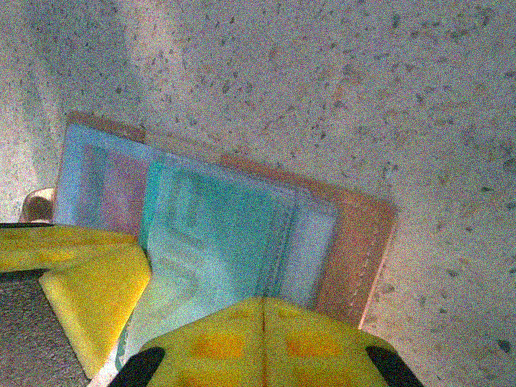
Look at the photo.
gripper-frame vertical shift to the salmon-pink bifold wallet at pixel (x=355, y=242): 23mm up
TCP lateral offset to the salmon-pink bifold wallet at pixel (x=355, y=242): 25mm to the right
